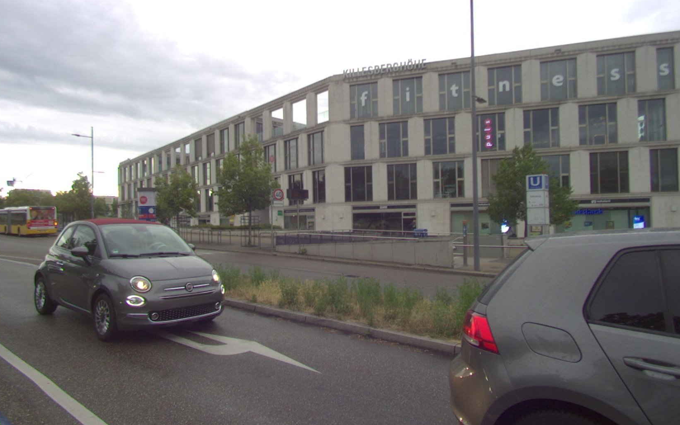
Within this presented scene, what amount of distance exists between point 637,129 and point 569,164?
5.40 metres

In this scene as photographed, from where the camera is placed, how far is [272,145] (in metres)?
48.6

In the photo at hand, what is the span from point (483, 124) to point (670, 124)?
1413 cm

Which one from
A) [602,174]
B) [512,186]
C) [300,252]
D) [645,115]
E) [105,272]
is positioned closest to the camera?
[105,272]

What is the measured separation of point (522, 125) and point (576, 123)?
160 inches

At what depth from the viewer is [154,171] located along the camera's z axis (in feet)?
251

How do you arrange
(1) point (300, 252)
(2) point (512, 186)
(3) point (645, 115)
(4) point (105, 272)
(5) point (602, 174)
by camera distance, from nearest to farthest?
1. (4) point (105, 272)
2. (1) point (300, 252)
3. (2) point (512, 186)
4. (3) point (645, 115)
5. (5) point (602, 174)

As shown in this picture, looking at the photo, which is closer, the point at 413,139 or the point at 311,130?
the point at 413,139

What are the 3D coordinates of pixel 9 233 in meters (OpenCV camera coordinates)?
(-36.35, 2.21, 43.48)

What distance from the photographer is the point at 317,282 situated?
1160 cm

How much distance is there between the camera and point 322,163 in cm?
4226

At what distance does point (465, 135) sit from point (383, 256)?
24.3 m

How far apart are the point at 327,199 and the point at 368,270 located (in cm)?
2630

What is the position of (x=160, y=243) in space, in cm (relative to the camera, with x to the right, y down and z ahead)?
(-283, 47, 634)

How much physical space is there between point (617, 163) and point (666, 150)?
3.47 meters

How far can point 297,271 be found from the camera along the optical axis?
14.4m

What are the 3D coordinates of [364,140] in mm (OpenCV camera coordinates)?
(2333, -6830, 40028)

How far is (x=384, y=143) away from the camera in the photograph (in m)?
39.7

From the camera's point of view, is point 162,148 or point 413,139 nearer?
point 413,139

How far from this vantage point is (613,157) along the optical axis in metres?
35.2

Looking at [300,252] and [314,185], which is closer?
[300,252]

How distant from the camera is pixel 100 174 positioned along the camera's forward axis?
38.9 metres

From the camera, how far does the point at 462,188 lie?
38.0m
